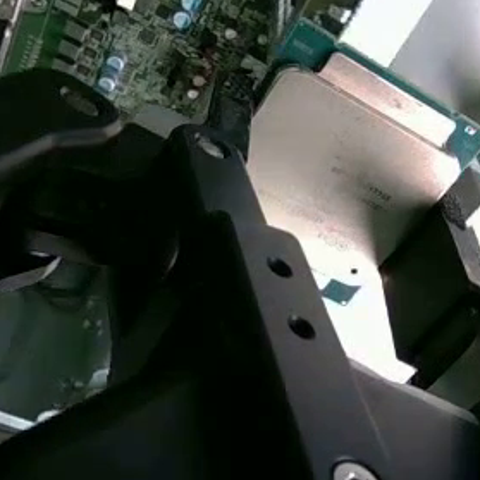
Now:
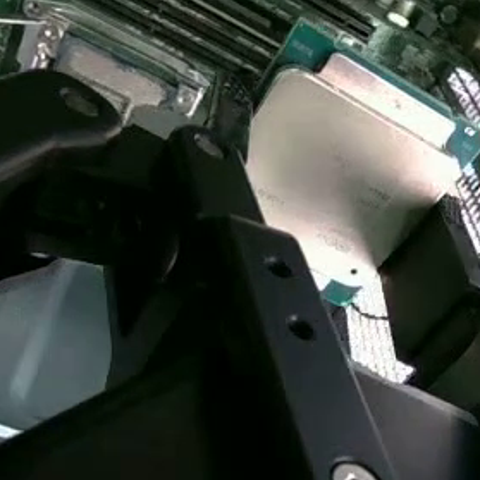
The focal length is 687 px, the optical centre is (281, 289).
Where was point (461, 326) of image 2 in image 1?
on the gripper
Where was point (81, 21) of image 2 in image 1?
out of view
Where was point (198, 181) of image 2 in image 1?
on the gripper
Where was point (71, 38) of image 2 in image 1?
out of view
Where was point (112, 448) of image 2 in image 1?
on the gripper
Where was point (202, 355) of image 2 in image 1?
on the gripper
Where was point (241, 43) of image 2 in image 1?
out of view
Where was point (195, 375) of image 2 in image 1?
on the gripper
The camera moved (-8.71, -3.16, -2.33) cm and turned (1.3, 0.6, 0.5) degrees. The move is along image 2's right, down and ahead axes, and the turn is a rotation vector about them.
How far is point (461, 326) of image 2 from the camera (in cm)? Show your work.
Same point in image 1: it moves with the camera, so can't triangulate
Depth by eye ≈ 13.2 cm
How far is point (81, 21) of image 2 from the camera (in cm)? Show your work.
Same point in image 1: out of view, so can't triangulate
Depth by eye ≈ 32.6 cm
